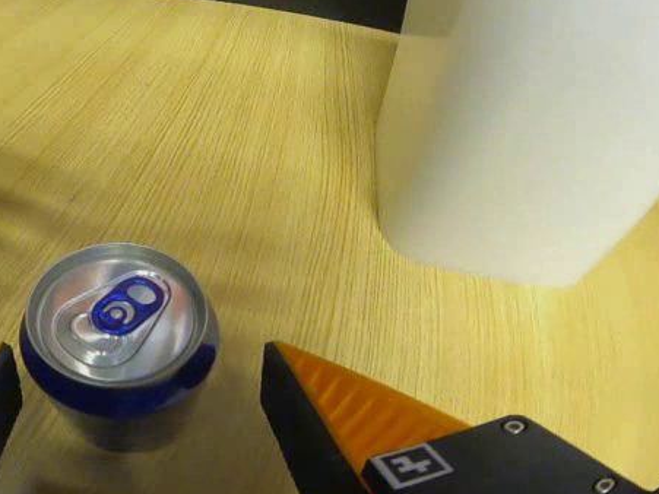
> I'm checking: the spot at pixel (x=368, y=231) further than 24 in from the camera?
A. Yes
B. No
B
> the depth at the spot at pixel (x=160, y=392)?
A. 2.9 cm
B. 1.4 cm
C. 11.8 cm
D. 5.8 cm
C
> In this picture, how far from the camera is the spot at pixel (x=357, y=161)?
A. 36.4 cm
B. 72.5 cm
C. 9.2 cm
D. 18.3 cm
A
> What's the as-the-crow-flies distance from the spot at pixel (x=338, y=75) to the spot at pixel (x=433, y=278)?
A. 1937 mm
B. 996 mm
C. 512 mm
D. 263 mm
D
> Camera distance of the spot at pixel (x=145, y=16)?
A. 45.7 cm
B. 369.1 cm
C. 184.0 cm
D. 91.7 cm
A
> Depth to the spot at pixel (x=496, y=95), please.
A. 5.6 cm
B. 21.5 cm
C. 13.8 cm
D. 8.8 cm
B
